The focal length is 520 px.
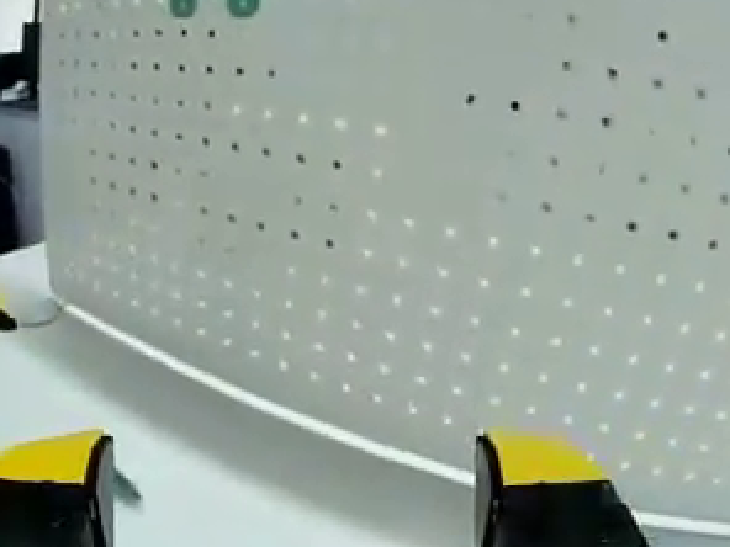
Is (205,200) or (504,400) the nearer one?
(504,400)

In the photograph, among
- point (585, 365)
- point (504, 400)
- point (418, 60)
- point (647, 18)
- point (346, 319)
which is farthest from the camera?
point (346, 319)

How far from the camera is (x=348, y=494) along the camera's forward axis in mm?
334

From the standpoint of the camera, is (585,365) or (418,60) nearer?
(418,60)

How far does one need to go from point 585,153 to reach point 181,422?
1.089 ft

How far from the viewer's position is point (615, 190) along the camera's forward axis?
26.0 centimetres

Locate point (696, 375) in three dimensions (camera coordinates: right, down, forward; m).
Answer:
(0.206, 0.070, 0.272)

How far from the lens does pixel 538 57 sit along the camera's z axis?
25.1 centimetres

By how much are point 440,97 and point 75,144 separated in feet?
1.076

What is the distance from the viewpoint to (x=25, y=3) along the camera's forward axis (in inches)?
142.96

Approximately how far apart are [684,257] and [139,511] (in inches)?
13.96

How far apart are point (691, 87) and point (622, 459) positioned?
0.234 m

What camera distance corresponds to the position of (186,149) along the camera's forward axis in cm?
35.7

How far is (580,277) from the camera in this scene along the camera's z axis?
0.283 meters

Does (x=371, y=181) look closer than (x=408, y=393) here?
Yes

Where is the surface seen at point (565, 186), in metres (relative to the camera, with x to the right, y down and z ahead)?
(0.111, -0.045, 0.269)

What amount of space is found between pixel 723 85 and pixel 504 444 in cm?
23.6

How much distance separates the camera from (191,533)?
0.915 feet

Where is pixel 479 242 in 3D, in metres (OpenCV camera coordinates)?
(0.067, -0.017, 0.299)

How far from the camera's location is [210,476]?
0.327 metres

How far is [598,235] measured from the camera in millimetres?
271

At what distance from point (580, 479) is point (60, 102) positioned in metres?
0.483

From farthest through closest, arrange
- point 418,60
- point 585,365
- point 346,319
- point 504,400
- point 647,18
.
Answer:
point 346,319 > point 504,400 > point 585,365 > point 418,60 > point 647,18
